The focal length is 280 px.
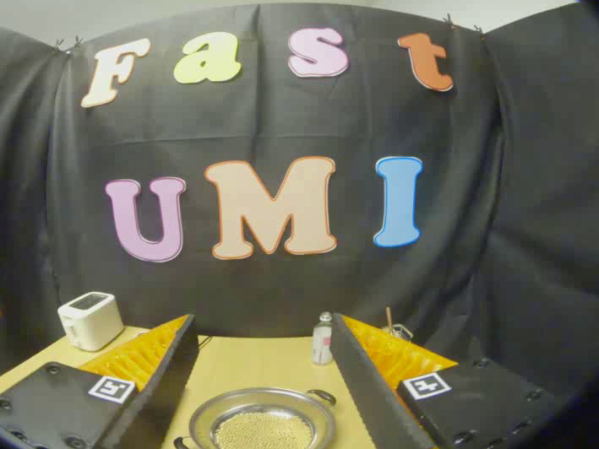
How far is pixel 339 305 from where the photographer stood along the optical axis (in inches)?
33.54

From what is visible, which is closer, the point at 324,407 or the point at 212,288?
the point at 324,407

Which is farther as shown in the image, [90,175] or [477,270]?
[477,270]

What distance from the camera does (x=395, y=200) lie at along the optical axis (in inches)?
31.65

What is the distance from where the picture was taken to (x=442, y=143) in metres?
0.782

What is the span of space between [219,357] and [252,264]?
0.350m

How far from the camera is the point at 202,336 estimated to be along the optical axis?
2.693ft

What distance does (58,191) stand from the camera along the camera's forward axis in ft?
2.264

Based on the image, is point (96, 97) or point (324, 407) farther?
point (96, 97)

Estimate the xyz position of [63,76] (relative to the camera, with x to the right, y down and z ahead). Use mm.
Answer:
(-931, -673, 605)

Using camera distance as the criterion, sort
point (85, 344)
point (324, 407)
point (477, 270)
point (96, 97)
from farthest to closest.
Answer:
point (477, 270) → point (96, 97) → point (85, 344) → point (324, 407)

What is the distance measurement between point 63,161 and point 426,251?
1.328 meters

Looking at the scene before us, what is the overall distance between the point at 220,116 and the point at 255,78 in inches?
7.00

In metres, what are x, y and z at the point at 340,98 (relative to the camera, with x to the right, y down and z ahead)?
(0.135, -0.431, 0.738)

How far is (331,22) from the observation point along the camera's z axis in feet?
2.251

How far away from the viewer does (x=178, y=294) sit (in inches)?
31.36

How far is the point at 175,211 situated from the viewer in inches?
29.52

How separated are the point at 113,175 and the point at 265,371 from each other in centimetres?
82.9

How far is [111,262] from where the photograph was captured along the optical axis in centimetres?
75.5

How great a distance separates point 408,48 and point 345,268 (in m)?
0.892

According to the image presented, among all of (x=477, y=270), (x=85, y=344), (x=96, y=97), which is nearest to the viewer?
(x=85, y=344)

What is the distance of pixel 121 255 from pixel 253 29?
0.983 m

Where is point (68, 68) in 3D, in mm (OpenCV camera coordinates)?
(-919, -713, 603)
